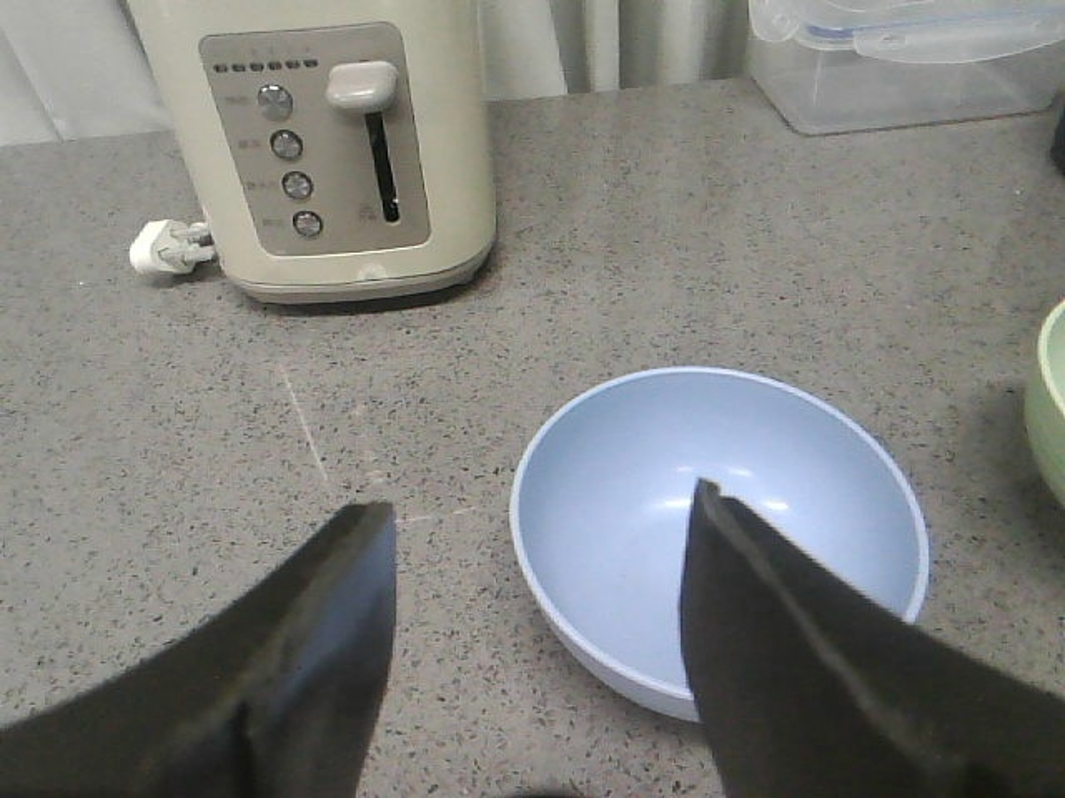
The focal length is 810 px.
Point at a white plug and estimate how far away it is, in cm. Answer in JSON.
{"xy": [168, 248], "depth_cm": 45.7}
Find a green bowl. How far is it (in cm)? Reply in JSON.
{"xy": [1040, 394], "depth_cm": 28.0}
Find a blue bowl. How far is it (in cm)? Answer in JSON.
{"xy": [608, 472], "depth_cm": 32.4}
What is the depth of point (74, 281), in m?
0.48
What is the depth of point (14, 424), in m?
0.39
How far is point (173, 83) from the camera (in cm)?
35.3
